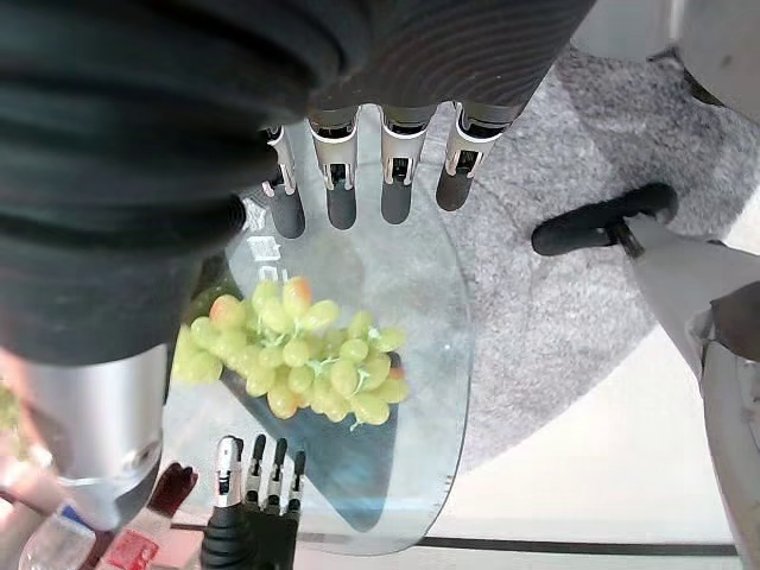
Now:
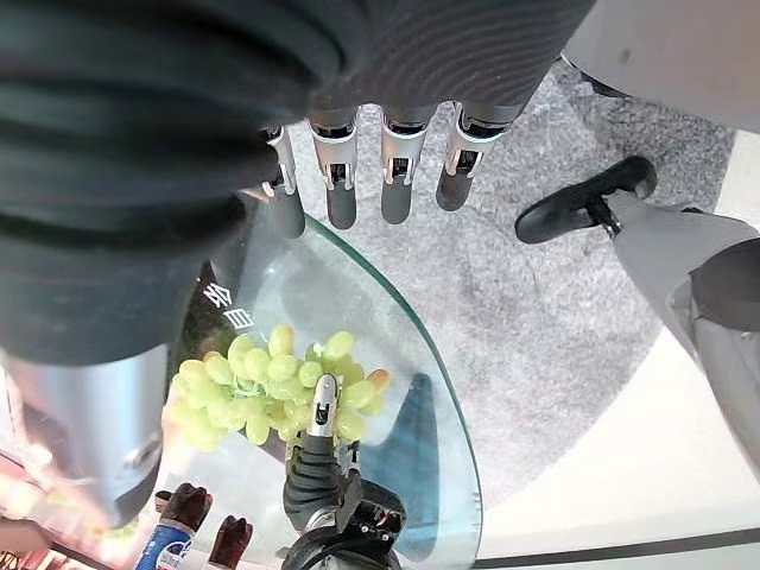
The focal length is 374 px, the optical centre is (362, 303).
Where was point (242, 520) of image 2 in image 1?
[189, 469]
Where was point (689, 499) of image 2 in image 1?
[602, 509]
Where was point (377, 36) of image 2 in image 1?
on the gripper
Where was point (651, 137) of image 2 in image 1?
[685, 166]
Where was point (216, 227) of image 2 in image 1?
on the gripper
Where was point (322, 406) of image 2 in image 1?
moved
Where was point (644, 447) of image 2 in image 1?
[578, 456]
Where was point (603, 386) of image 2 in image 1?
[561, 395]
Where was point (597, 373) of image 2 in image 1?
[560, 382]
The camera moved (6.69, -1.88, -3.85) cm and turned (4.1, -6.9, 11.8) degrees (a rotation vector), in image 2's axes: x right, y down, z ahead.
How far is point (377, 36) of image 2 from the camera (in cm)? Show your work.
Match in image 1: it moves with the camera, so can't triangulate
Depth ≈ 6.1 cm
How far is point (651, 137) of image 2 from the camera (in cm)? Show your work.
Match in image 1: (685, 166)
Lens distortion: small
Corrected for the turn = (685, 166) rotated by (-4.1, 6.9, -11.8) degrees = (723, 109)
Disparity in x = 723 - 651 = 72 px
Pixels from centre = 723 - 362 = 361 px
Depth = (focal length * move right - pixels from centre * move ahead) / disparity = (374 * 6.69 - 361 * (-3.85)) / 72 = (2502.06 - (-1389.85)) / 72 = 3891.91 / 72 = 54.1 cm
